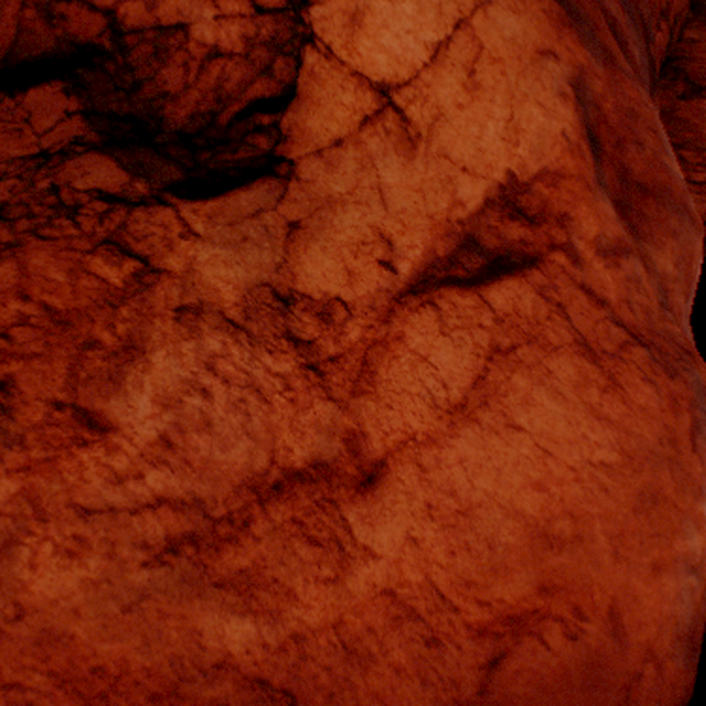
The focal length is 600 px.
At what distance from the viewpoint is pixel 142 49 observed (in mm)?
7364

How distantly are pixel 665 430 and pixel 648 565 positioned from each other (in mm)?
1748

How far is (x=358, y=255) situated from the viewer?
6752mm

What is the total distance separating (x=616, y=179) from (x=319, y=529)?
6676 millimetres

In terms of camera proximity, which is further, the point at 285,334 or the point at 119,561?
the point at 285,334

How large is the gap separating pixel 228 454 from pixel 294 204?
2978 millimetres

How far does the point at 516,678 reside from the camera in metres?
6.82

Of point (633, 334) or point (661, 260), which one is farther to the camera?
point (661, 260)

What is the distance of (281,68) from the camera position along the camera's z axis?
7.40 m

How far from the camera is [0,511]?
491cm

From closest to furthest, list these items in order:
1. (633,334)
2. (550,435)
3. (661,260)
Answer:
(550,435) → (633,334) → (661,260)

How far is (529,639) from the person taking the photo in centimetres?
698

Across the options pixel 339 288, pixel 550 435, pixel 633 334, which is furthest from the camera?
pixel 633 334

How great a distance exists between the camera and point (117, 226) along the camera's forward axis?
6147 millimetres

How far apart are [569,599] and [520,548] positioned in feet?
3.37

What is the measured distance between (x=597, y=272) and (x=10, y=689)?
7.73m

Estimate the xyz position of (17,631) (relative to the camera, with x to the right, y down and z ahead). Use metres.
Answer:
(-2.68, 2.22, 4.74)

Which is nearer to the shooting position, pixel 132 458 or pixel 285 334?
pixel 132 458

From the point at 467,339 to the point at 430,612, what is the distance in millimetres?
2930

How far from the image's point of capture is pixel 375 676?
6.05 m

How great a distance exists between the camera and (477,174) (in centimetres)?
765

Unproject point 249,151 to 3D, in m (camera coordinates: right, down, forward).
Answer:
(-1.27, -2.45, 7.21)

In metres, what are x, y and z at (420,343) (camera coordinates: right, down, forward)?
(0.73, -0.11, 6.64)
